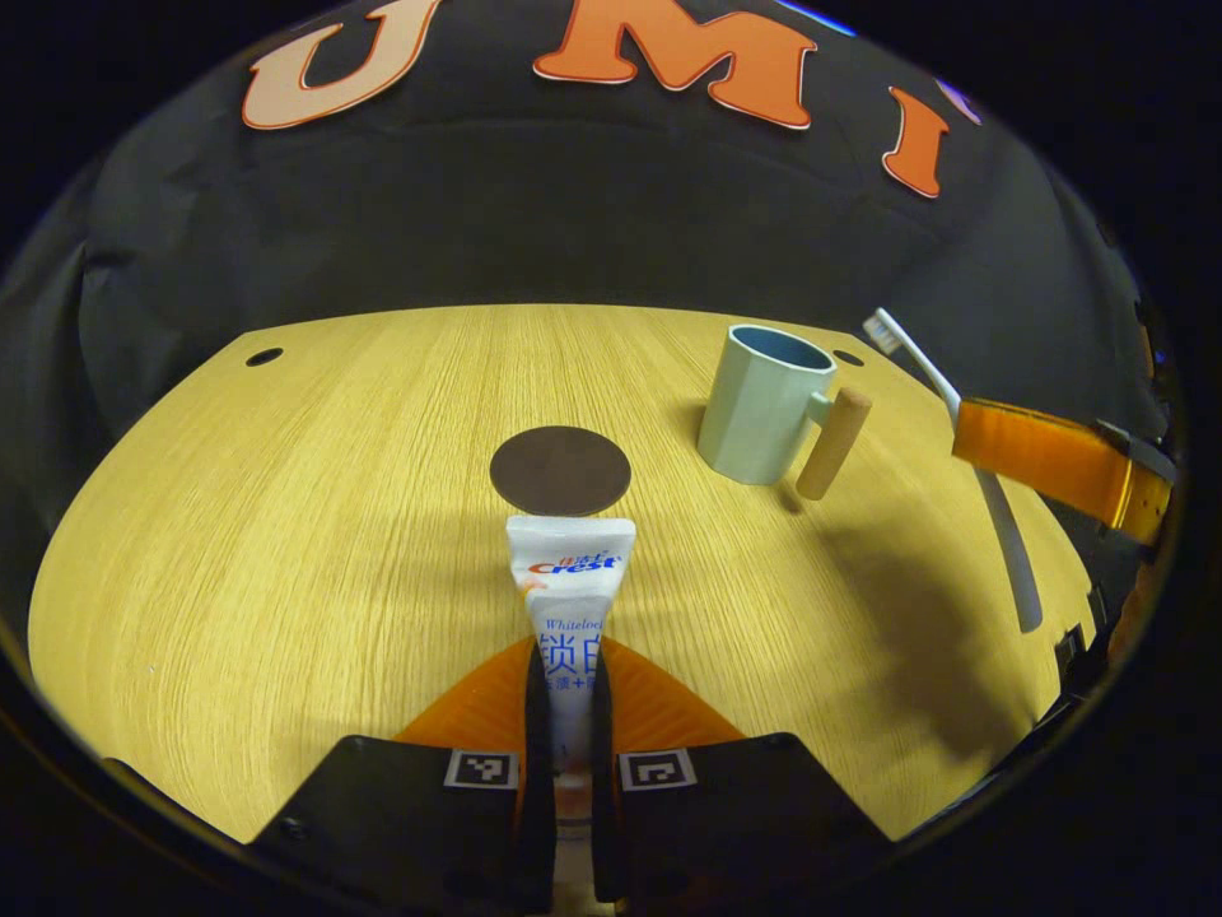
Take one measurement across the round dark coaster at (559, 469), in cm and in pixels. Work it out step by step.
True span ≈ 8.9 cm
Edge pixels: (490, 471), (630, 471)
Span in the image = 630 − 490 = 140 px
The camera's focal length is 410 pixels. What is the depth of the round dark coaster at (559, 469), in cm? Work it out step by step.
Depth = focal length × true span / span in the image = 410 × 8.9 / 140 = 26.1 cm
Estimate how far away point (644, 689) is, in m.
0.104
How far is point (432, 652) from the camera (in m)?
0.155
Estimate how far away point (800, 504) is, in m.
0.243
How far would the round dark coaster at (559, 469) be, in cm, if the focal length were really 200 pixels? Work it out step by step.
Depth = focal length × true span / span in the image = 200 × 8.9 / 140 = 12.7 cm
